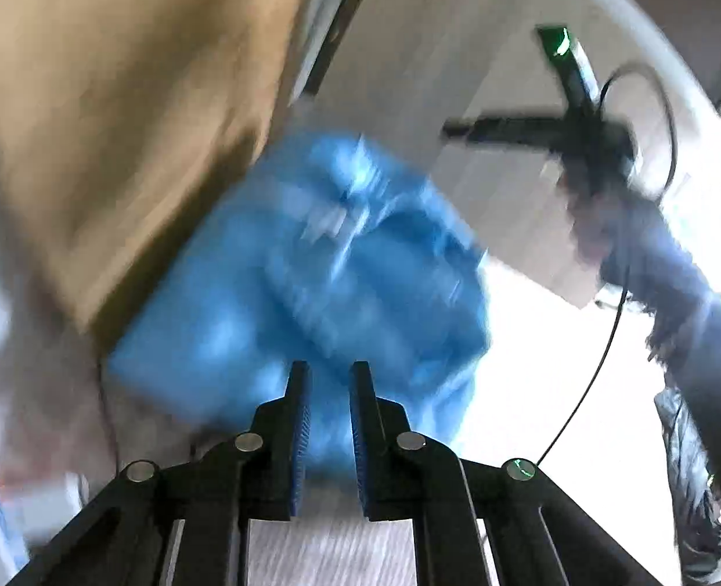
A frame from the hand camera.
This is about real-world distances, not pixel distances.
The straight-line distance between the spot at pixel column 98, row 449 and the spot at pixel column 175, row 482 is 6.7 in.
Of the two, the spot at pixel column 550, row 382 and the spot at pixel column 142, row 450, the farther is the spot at pixel column 550, row 382.
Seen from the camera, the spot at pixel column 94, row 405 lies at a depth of 7.0 in.
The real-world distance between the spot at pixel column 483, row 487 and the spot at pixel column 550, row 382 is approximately 15.4 in.
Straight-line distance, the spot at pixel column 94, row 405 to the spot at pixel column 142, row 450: 1.7 in.
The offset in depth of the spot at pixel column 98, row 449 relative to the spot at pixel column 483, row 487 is 3.8 in.
